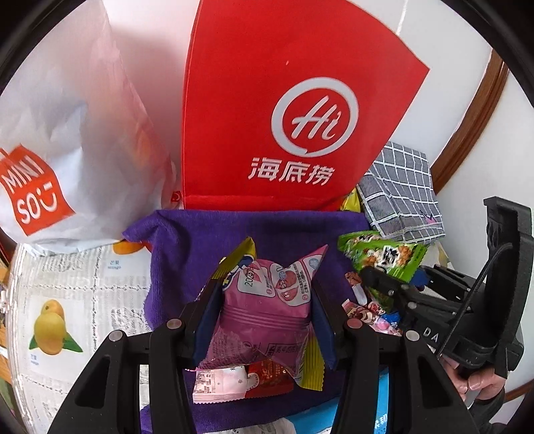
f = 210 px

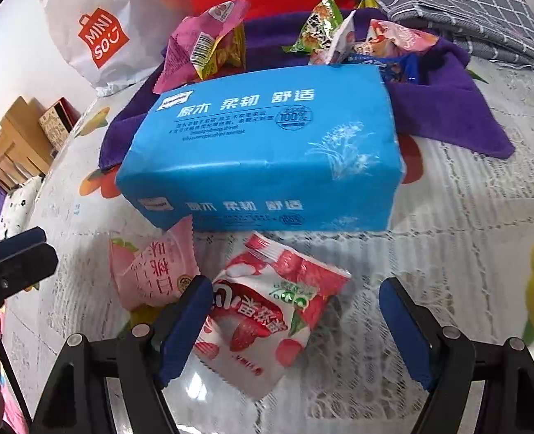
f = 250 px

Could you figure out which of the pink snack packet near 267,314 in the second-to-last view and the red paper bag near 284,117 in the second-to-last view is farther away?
The red paper bag.
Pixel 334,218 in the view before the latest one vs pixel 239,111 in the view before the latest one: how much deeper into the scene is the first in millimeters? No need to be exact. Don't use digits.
One hundred thirty-three millimetres.
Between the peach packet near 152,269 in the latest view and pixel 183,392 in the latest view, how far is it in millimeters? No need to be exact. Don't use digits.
Seventy-three millimetres.
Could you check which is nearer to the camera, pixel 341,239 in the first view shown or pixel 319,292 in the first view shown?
Pixel 319,292 in the first view shown.
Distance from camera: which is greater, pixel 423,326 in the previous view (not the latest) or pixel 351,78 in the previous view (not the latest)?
Pixel 351,78 in the previous view (not the latest).
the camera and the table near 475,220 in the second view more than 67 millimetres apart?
Yes.
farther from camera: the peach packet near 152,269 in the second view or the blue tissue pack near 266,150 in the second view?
The peach packet.
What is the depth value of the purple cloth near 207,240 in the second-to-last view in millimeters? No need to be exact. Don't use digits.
Two hundred twenty-five millimetres.
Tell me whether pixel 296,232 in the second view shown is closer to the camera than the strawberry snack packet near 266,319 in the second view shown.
No.
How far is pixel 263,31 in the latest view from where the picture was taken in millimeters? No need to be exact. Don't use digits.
Two hundred eighty-one millimetres.
